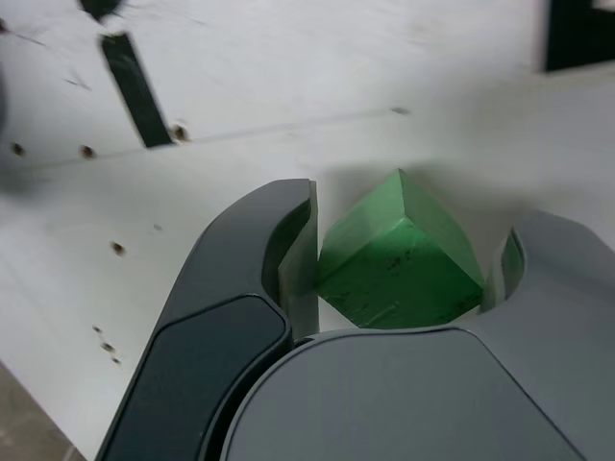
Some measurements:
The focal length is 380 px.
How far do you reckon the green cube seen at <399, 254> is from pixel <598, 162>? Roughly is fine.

4 in

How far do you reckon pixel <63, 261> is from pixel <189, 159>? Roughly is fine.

6 in

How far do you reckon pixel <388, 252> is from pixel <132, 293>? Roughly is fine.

9 in

